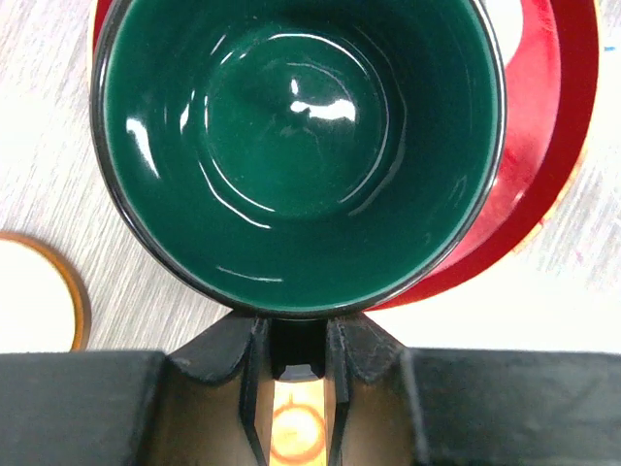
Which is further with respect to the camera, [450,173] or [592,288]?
[592,288]

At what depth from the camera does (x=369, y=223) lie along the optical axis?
13.1cm

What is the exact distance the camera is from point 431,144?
0.119 m

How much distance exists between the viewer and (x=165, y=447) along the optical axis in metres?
0.041

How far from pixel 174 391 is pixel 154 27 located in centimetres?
8.5

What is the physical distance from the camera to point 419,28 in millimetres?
105

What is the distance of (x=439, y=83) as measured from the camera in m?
0.110

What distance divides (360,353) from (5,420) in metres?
0.060

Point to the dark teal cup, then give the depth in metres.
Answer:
(301, 146), 0.140 metres

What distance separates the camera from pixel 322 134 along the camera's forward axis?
14.0 cm

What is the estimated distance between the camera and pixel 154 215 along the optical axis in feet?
0.332

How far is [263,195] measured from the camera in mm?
142

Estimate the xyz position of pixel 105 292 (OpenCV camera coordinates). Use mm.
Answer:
(-134, 39, 271)

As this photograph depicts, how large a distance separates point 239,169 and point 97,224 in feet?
0.572

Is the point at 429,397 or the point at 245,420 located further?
the point at 245,420

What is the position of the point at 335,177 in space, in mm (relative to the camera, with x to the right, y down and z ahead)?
(8, -19, 144)

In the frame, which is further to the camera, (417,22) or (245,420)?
(417,22)

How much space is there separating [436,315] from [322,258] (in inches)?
7.19
